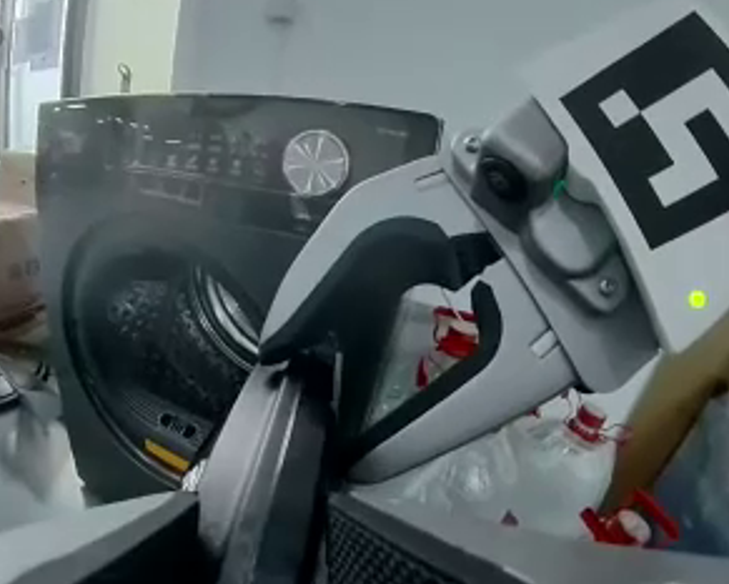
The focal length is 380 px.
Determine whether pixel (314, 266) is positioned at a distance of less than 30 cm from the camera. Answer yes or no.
Yes
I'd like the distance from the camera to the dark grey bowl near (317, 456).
I'd need a view that shows the dark grey bowl, and this one doesn't.
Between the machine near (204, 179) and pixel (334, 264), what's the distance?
It comes to 28.4 cm.
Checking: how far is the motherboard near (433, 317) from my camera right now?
I can't spot any motherboard.
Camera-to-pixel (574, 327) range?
It's roughly 12.9 cm from the lens.
